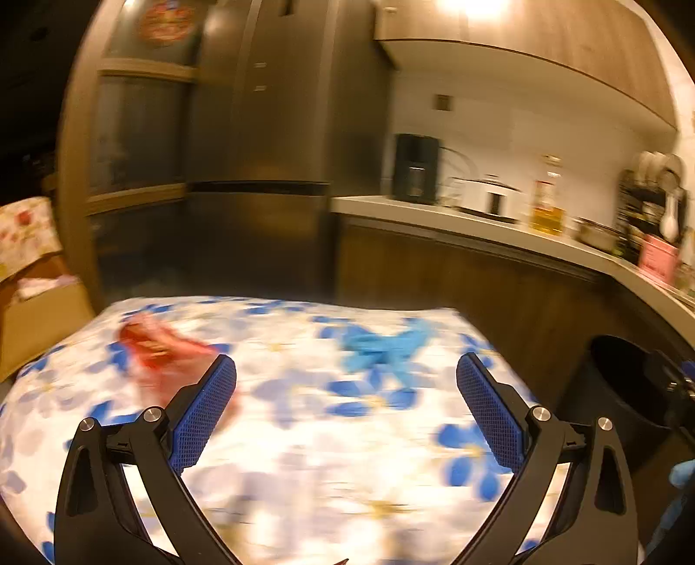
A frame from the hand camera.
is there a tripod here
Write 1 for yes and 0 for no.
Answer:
0
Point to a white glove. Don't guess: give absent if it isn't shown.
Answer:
absent
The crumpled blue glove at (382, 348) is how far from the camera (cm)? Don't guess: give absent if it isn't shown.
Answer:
It's roughly 34.0 centimetres from the lens.
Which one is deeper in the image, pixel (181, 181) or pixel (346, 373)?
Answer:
Pixel (181, 181).
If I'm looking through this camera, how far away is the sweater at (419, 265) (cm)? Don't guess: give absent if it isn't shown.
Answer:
absent
